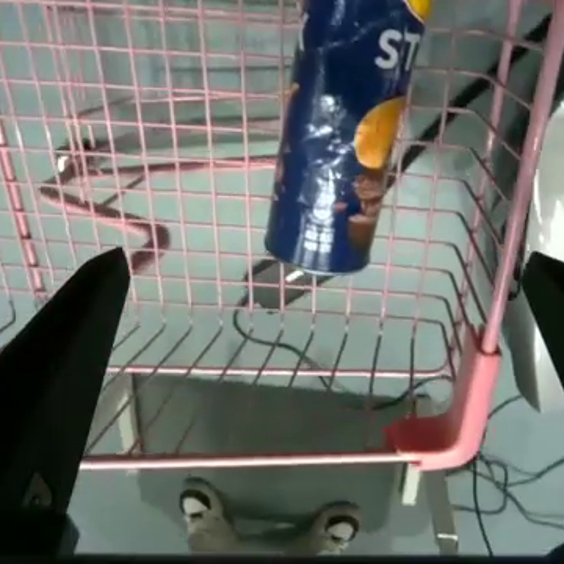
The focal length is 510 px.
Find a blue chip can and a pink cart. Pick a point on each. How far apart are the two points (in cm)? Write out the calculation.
Blue chip can: at (339, 141), depth ≈ 25.9 cm
Pink cart: at (478, 392), depth ≈ 23.9 cm
Offset across the image ≈ 13.9 cm
Depth offset = 25.9 - 23.9 = 2.0 cm
Distance = √(offset across the image² + depth offset²) = √(13.9² + 2.0²) = 14.0 cm
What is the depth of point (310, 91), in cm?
25.6
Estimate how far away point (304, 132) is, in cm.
26.4
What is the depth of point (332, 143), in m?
0.260
